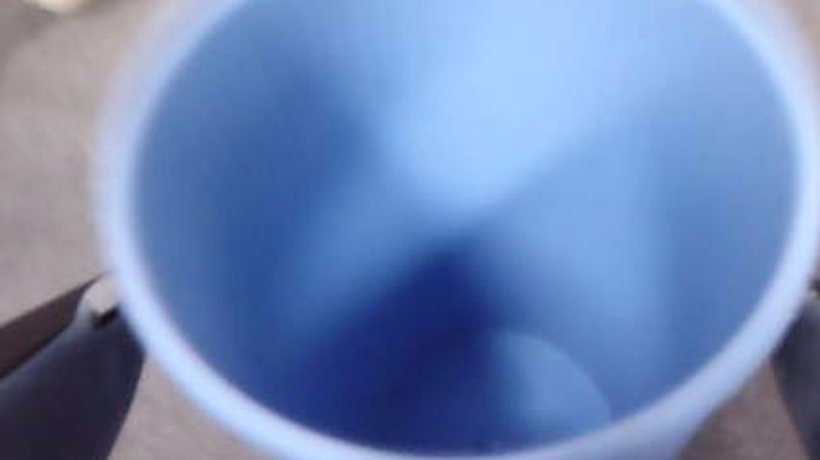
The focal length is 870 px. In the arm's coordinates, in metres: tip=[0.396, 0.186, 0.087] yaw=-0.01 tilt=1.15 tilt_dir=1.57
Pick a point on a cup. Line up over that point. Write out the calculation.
Cup: pixel (463, 174)
Spot straight below the gripper: (468, 449)
Gap right in the picture ≈ 0.000 m
Gap up in the picture ≈ 0.028 m
Picture right, in the arm's axes = (cos(yaw), sin(yaw)) = (cos(-0.01), sin(-0.01)) = (1.000, -0.010)
Picture up, in the arm's axes = (-sin(yaw), cos(yaw)) = (0.010, 1.000)
Move = gap right × picture right + gap up × picture up = 0.000 × (1.000, -0.010) + 0.028 × (0.010, 1.000) = (0.000, 0.028) m
New position = tip + move = (0.396, 0.186) + (0.000, 0.028) = (0.396, 0.214) m
Distance to move = √(0.000² + 0.028²) = 0.028 m
Lined up before moving (within 0.02 m)? 0.028 ≥ 0.02, so no
